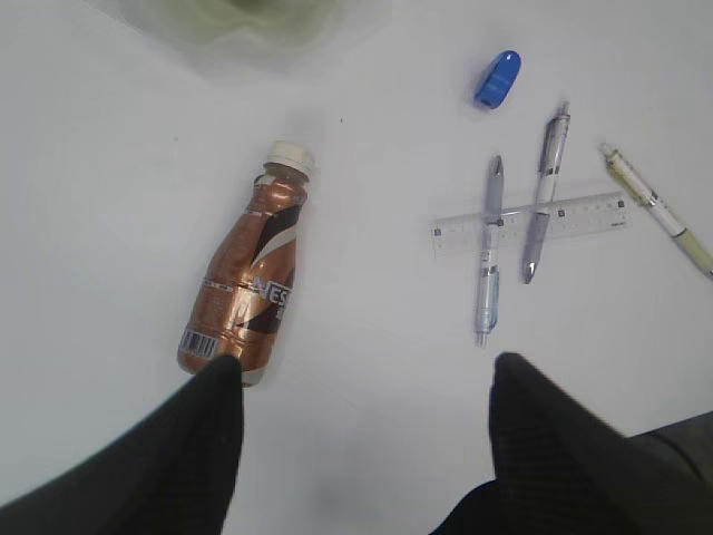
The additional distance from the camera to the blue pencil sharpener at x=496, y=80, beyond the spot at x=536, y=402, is 313 millimeters.
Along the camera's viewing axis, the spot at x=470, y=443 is 411 millimeters out.
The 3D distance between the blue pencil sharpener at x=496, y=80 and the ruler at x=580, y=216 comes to 124 millimeters.
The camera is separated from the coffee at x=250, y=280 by 345 millimeters.
